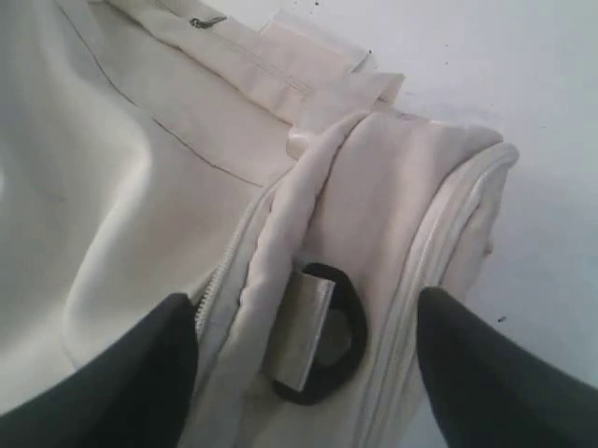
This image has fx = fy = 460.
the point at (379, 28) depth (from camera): 0.491 meters
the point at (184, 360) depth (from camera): 0.109 meters
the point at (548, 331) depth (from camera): 0.364 meters
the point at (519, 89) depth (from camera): 0.455 meters
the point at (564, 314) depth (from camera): 0.369 meters
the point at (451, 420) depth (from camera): 0.099 meters
